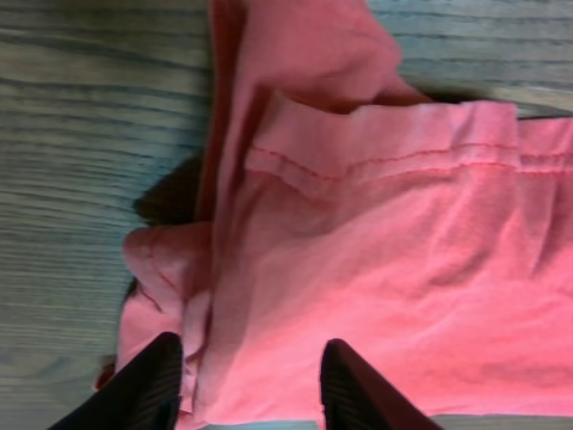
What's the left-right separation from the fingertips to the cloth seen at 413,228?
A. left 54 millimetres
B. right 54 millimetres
B. right 54 millimetres
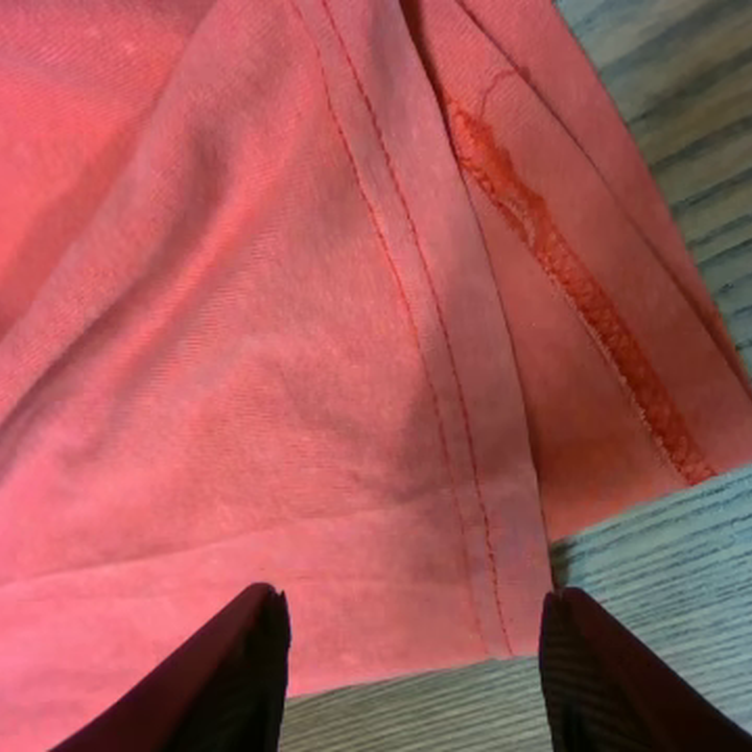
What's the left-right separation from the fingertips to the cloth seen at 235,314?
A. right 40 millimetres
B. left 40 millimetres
B. left 40 millimetres
